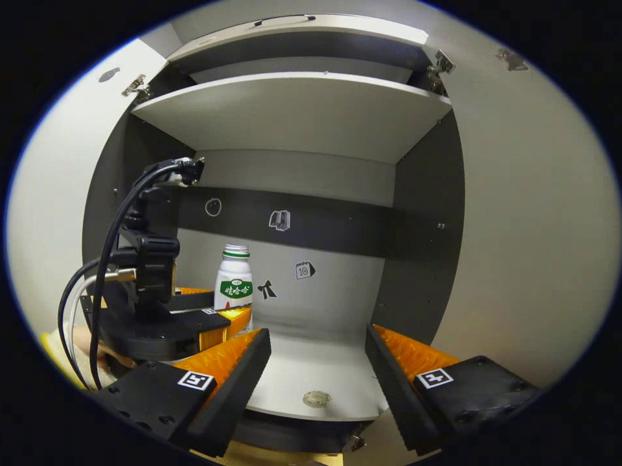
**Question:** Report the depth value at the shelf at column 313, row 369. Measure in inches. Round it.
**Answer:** 11 inches

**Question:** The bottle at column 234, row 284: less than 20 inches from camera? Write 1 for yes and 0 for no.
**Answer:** 1

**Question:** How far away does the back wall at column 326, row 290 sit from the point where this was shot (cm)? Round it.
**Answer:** 41 centimeters

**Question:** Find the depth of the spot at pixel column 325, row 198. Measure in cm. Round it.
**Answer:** 40 centimeters

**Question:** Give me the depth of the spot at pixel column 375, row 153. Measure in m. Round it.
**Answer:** 0.36 meters

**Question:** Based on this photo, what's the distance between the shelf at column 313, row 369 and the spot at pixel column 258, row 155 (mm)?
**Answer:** 482 millimeters

